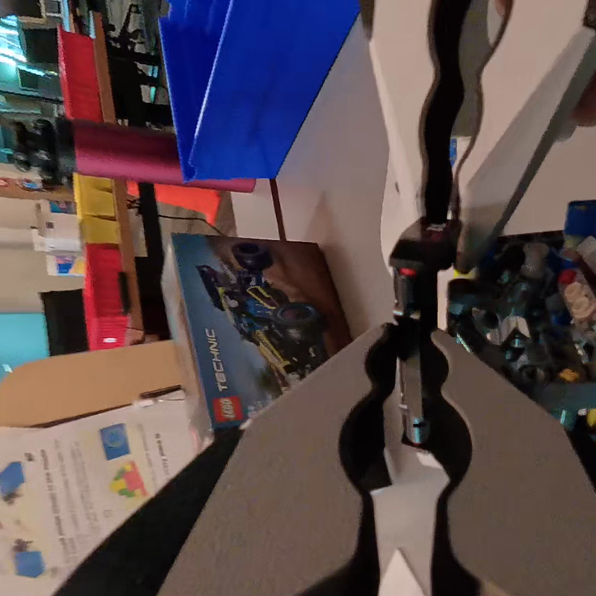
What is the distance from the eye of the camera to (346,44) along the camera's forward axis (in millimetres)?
496

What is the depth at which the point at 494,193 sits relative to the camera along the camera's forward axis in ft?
0.451

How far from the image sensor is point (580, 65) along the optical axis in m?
0.124

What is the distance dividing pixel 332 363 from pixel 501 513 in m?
0.055

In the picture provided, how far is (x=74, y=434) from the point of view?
1.722 ft

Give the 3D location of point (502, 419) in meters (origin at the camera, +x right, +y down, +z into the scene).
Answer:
(0.039, 0.023, 0.091)

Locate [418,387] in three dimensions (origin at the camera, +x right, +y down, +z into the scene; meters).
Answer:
(0.032, 0.024, 0.130)

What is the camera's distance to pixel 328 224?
535 millimetres

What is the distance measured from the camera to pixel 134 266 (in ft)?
6.215

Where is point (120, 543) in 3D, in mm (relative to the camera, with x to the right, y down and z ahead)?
(-25, 36, 76)

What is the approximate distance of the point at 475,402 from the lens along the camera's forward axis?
0.097 meters

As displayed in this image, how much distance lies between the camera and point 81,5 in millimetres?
5874

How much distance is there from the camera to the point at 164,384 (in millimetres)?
532
